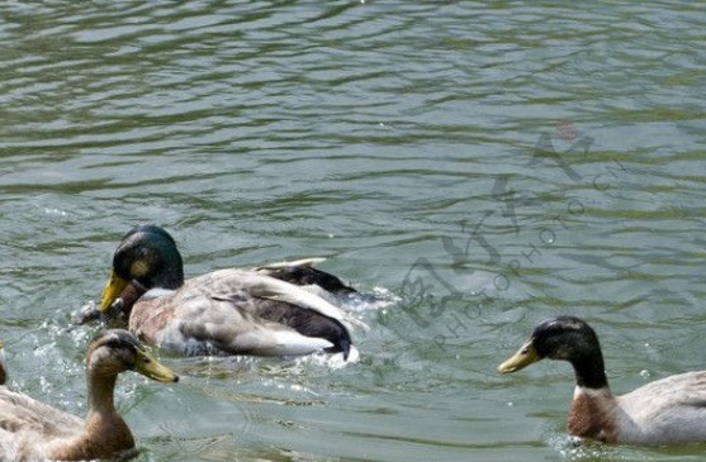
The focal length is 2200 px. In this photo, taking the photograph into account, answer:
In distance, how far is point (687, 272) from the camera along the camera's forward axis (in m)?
8.71

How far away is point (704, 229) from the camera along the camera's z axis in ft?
29.1

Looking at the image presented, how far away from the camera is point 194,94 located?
9351mm

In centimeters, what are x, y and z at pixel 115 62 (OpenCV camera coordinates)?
(-98, -69, 909)

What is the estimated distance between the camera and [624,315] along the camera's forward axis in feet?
28.3

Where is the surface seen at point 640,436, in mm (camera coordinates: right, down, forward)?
(1038, 741, 7966)

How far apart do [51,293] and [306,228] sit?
1134 millimetres

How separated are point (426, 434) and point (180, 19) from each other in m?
2.21

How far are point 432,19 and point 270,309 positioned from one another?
4.39ft

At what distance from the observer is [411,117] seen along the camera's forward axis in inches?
369

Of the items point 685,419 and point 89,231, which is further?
point 89,231

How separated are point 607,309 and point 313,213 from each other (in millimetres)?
1520

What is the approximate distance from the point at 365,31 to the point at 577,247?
123cm

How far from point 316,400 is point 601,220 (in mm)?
1553

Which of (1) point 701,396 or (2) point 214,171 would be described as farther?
(2) point 214,171

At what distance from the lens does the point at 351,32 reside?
29.6 ft

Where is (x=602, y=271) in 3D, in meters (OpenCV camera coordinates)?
(1.00, 0.16, 8.84)

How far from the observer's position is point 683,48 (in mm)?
8675

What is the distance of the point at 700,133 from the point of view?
8947 mm

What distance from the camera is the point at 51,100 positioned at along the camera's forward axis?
9.24m

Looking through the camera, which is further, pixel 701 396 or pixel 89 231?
pixel 89 231
